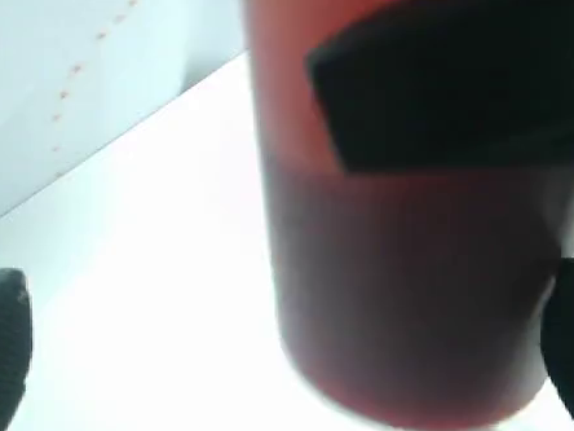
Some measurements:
How much distance lies between the spot at (160,168) and the spot at (75,267), point to point, in cm? Spell it out.
=> twelve centimetres
How much distance separates the camera from the spot at (175,4), in cm? Spell it out.
=> sixty centimetres
how far away is the spot at (189,86) from the spot at (116,377)
I need it in cm. Spell it out.
=> thirty-three centimetres
Which is closer to the camera if you compare the spot at (160,168) and the spot at (93,396)?
=> the spot at (93,396)
Need to know how much deeper the spot at (189,86) is than the spot at (56,319). I need it in cm. Spell it out.
=> sixteen centimetres
Is the spot at (75,267) more distant from the camera than 100 centimetres?
=> nope
Let me know the depth of the spot at (116,377). I need it in cm. Spell it out.
=> forty-five centimetres
How far apart, point to point, are the spot at (175,4) and the spot at (56,319), in cm? Spell it out.
=> thirty-one centimetres
